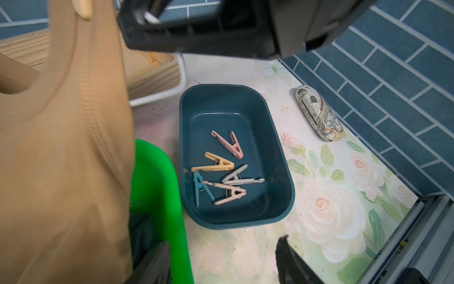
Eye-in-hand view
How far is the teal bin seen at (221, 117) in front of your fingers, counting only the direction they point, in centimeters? 28.1 cm.
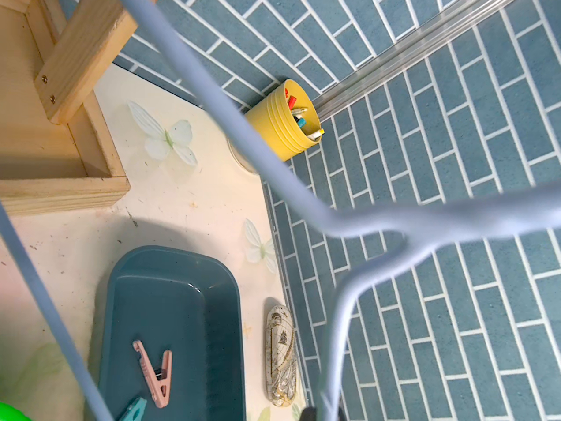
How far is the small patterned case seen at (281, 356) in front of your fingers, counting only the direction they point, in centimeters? 30.3 cm.
